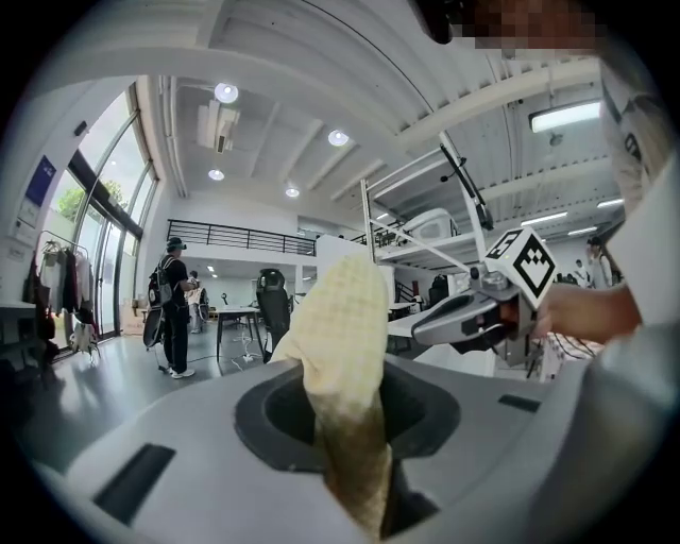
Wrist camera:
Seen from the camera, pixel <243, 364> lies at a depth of 6.1 feet.
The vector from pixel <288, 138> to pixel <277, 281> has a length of 18.1 feet.
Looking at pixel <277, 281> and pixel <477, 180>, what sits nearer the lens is pixel <277, 281>.
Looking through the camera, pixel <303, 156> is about 16.7 feet away.
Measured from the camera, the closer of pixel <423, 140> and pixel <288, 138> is pixel <423, 140>.
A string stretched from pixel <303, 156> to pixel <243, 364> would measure 21.3 feet.
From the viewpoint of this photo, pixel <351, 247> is 19.0 feet away.
